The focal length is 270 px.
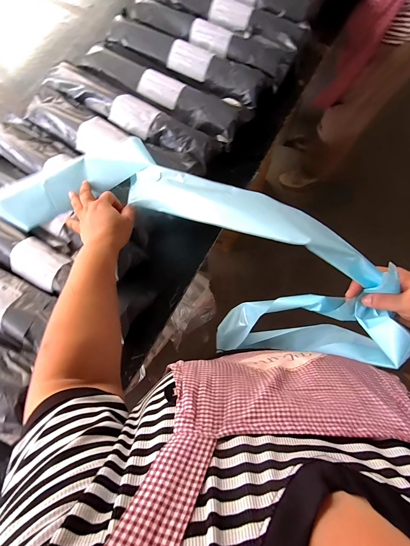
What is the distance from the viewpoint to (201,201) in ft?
1.462

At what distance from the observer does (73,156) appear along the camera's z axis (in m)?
0.584

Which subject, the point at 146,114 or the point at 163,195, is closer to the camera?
the point at 163,195

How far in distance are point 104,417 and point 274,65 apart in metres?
0.768

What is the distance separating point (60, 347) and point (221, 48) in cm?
74.1

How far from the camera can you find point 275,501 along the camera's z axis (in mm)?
170

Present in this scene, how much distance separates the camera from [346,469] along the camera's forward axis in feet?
0.634

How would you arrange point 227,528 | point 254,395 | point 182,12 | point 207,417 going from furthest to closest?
1. point 182,12
2. point 254,395
3. point 207,417
4. point 227,528

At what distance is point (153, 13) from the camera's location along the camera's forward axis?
67.5 centimetres

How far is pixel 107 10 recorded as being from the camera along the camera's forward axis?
0.787 meters

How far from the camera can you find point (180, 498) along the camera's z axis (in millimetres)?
169

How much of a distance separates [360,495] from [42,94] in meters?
0.836

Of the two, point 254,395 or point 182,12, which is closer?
point 254,395

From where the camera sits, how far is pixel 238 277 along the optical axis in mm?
1407

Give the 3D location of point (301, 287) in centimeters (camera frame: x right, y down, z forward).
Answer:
(46.0, 7.0, 130.8)

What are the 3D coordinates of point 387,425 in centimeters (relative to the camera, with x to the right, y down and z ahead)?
(15.7, 13.1, 23.2)

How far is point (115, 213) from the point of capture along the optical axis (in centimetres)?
45.7

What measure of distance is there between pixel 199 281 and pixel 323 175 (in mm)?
950

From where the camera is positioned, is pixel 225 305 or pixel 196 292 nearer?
pixel 196 292

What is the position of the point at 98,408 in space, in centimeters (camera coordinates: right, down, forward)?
(-10.8, 13.9, 27.5)

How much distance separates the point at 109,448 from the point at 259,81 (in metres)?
0.730

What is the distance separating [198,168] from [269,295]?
937mm

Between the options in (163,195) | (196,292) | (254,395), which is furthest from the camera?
(196,292)
